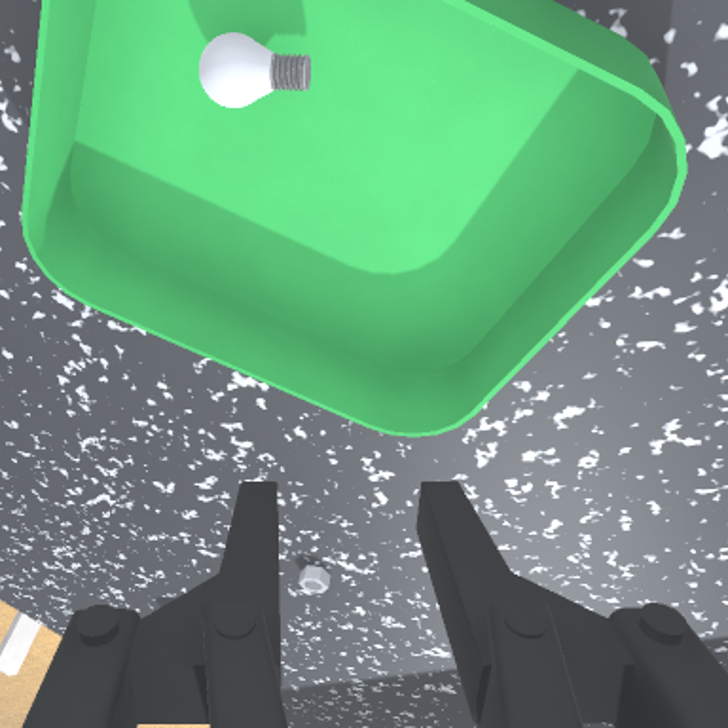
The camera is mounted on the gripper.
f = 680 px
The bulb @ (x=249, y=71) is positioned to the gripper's left.
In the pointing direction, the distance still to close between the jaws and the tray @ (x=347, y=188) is 0.192 meters.
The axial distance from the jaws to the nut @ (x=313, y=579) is 0.280 meters.
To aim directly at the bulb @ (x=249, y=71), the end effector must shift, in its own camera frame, up.
